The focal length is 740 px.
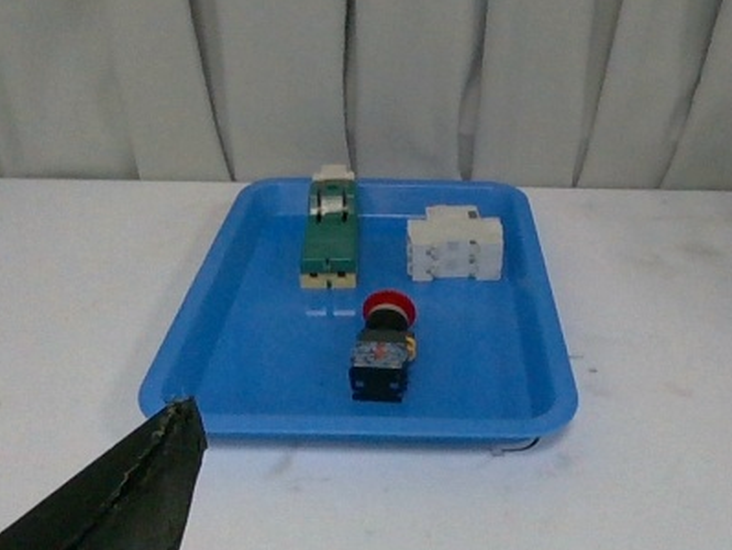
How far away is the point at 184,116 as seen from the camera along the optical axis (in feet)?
2.341

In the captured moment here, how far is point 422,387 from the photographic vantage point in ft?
1.615

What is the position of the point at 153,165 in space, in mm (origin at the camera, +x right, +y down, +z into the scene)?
(-213, -110, 749)

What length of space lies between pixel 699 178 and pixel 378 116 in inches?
13.00

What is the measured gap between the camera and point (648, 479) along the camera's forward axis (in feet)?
1.396

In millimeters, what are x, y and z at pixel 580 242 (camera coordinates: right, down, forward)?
(197, -29, 658)

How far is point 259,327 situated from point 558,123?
0.351m

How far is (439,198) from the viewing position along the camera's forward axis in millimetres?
684

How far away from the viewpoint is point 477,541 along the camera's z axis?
1.286ft

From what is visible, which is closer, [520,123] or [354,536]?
[354,536]

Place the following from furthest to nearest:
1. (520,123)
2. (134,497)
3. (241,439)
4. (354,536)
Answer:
(520,123) → (241,439) → (354,536) → (134,497)

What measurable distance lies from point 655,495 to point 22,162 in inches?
26.24

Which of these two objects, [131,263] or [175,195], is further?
[175,195]

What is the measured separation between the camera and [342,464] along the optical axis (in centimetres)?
44.2

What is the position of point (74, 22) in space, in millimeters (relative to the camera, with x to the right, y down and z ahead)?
(-261, -227, 669)

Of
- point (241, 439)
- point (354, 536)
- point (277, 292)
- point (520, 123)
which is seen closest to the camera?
point (354, 536)

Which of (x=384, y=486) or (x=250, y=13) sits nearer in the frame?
(x=384, y=486)

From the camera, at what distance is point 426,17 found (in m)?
0.643

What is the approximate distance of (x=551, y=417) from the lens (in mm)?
423

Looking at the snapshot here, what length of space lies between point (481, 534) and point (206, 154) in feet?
1.584

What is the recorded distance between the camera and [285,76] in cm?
68.2

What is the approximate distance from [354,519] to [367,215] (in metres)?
0.344

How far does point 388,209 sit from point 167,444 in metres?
0.609
